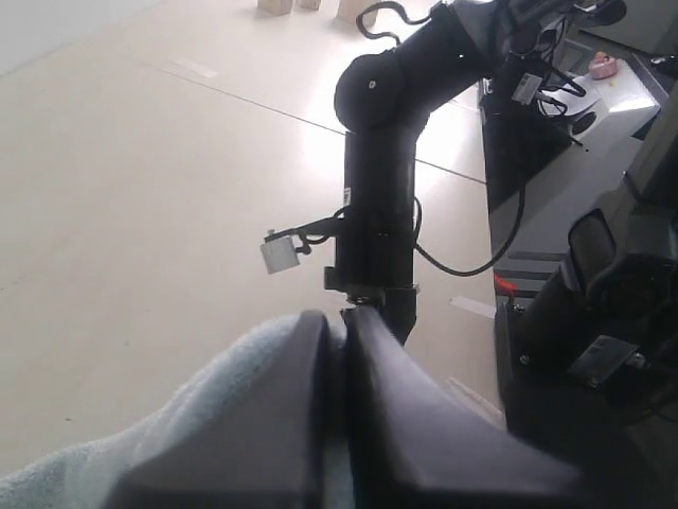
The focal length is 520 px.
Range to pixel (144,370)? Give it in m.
0.427 meters
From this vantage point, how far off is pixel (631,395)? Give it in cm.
54.4 centimeters
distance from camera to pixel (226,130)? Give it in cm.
74.3 centimeters
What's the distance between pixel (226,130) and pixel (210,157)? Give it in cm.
7.6 centimeters
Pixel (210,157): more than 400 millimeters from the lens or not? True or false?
True
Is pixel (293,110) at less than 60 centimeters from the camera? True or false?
False
